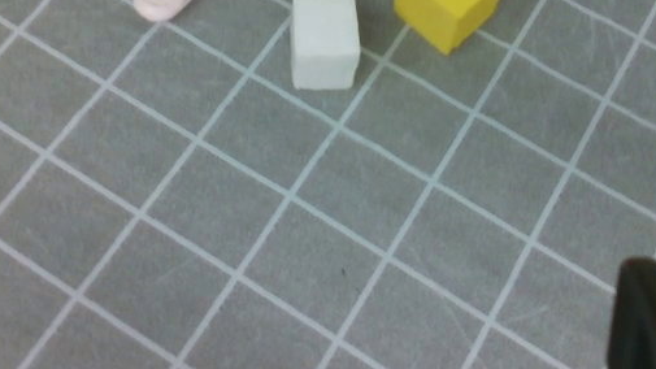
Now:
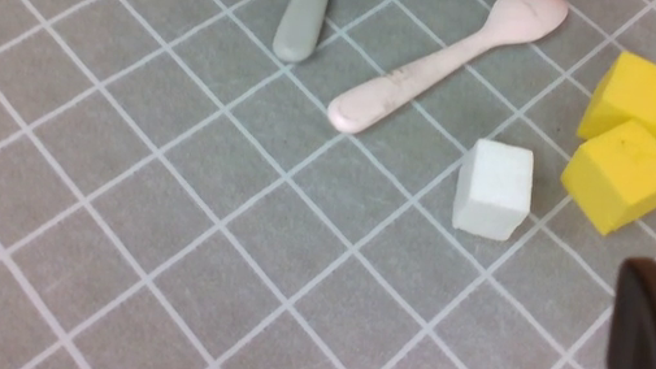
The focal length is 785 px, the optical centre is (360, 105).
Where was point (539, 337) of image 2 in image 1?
[402, 171]
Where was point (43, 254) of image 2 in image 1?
out of view
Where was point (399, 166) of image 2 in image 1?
[226, 42]
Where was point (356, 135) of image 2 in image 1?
[172, 21]
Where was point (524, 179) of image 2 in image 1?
[349, 21]
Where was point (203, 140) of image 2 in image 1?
[4, 70]
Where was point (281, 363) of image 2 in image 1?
[147, 272]
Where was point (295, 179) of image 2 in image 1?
[117, 85]
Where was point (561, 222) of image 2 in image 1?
[404, 53]
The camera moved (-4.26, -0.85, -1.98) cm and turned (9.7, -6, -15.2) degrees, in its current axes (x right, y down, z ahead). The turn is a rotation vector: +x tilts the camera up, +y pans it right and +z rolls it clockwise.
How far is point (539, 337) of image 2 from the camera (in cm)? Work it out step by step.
Same point in image 1: (402, 171)
Lens distortion: small
With the camera's turn undone = (402, 171) rotated by (-9.7, 6, 15.2) degrees = (449, 328)
Disparity in x = 449 - 539 = -90 px
Pixels from centre = 449 - 360 = 89 px
Depth = (focal length * move right - pixels from centre * move ahead) / disparity = (785 * (-4.26) - 89 * (-1.98)) / (-90) = (-3344.1 - (-176.22)) / (-90) = -3167.88 / (-90) = 35.2 cm
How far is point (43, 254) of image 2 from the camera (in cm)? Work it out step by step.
Same point in image 1: out of view, so can't triangulate
Depth ~ 35.4 cm
